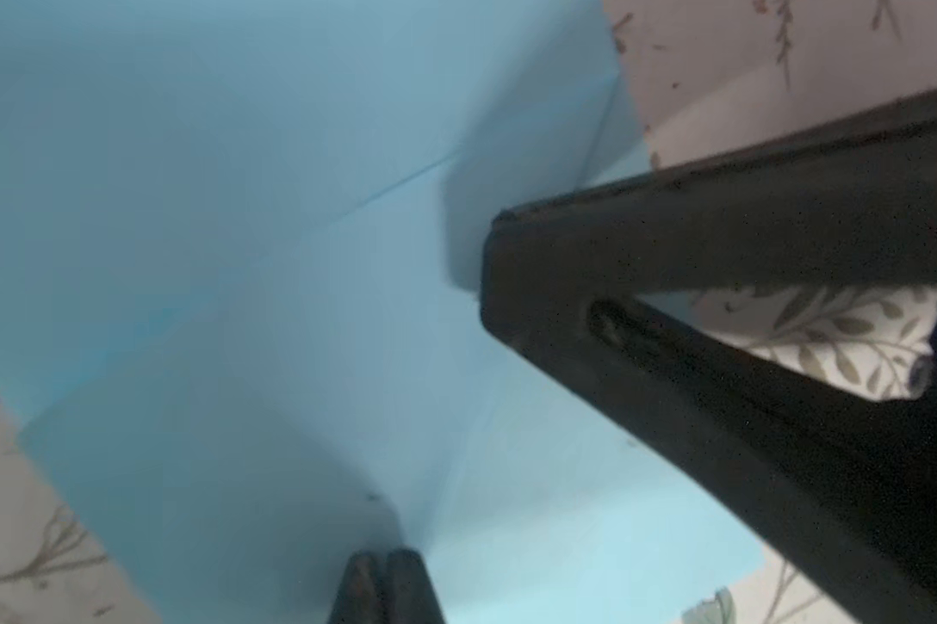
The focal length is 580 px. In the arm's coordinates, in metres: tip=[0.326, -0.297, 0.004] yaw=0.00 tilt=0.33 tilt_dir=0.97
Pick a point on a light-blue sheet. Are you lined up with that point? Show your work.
Light-blue sheet: at (171, 25)
Spot straight below the gripper: (380, 572)
Error right in the picture ≈ -0.027 m
Error up in the picture ≈ 0.081 m
Picture right, in the arm's axes = (cos(yaw), sin(yaw)) = (cos(0.00), sin(0.00)) = (1.000, 0.000)
Picture up, in the arm's axes = (-sin(yaw), cos(yaw)) = (0.000, 1.000)
Move = error right × picture right + error up × picture up = -0.027 × (1.000, 0.000) + 0.081 × (0.000, 1.000) = (-0.027, 0.081) m
New position = tip + move = (0.326, -0.297) + (-0.027, 0.081) = (0.299, -0.216) m
Distance to move = √((-0.027)² + 0.081²) = 0.085 m
Lined up (within 0.02 m)? 0.085 ≥ 0.02, so no
